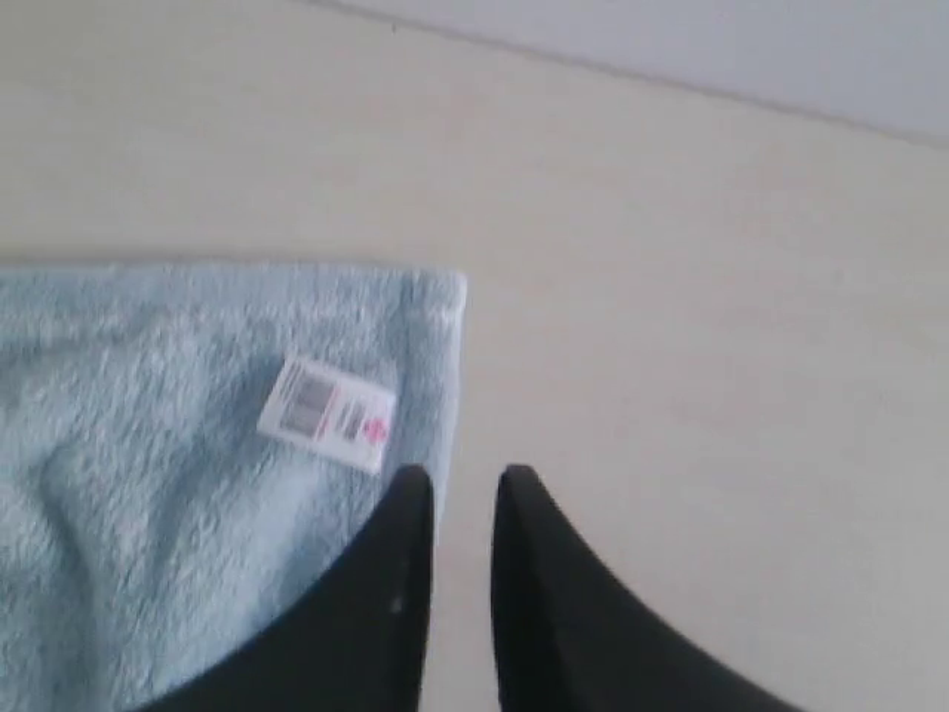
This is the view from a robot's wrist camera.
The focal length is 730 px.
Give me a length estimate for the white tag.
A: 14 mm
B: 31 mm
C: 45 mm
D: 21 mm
C
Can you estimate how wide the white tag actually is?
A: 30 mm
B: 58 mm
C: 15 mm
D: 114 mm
A
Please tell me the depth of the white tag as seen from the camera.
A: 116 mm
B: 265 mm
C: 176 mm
B
